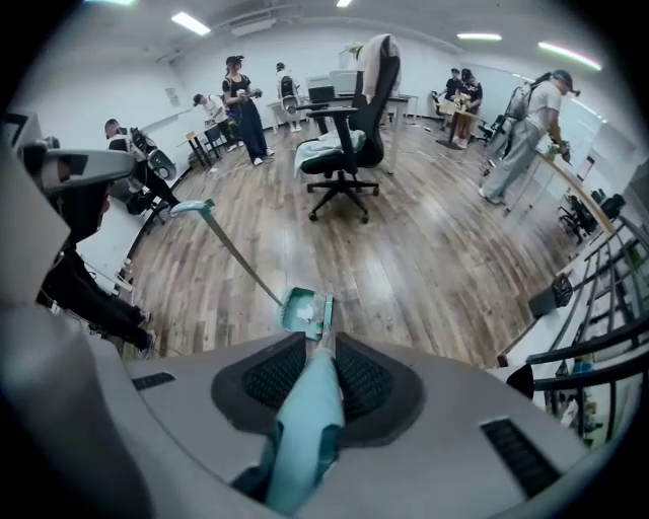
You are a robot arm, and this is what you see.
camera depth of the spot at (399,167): 1.55 m
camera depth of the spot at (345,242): 1.04 m
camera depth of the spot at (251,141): 1.87 m
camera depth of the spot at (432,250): 0.91 m
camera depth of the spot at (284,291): 0.89 m
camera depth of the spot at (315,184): 1.32 m
